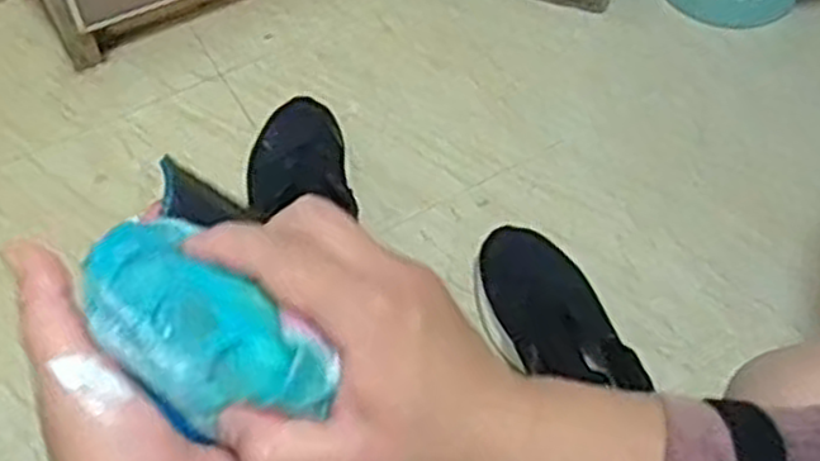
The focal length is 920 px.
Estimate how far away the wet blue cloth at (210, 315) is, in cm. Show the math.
Edge pixels: (109, 230), (325, 419)
True size ≈ 10.8 cm
Apparent size = √((325 - 109)² + (419 - 230)²) = 287 px
Distance = focal length × true size / apparent size = 920 × 10.8 / 287 = 34.6 cm
